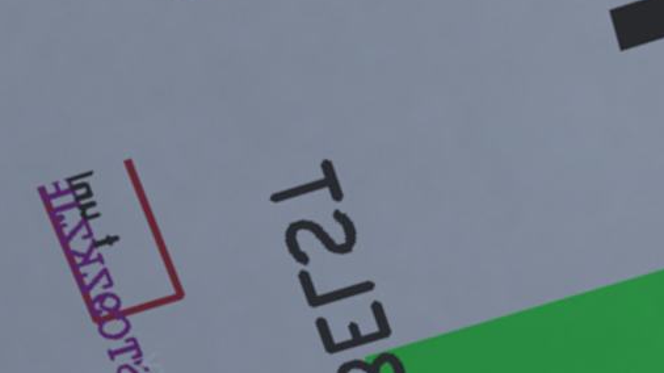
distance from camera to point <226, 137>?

24.1 cm.

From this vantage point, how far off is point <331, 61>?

23.7 cm.

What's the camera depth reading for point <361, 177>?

24.4 cm.

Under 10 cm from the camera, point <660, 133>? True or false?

False.

